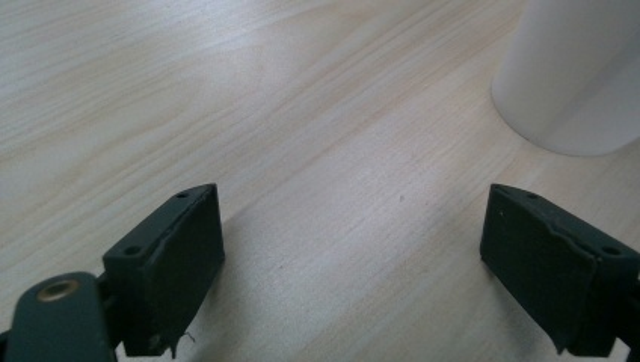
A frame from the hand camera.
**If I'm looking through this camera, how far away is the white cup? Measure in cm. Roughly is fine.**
10 cm

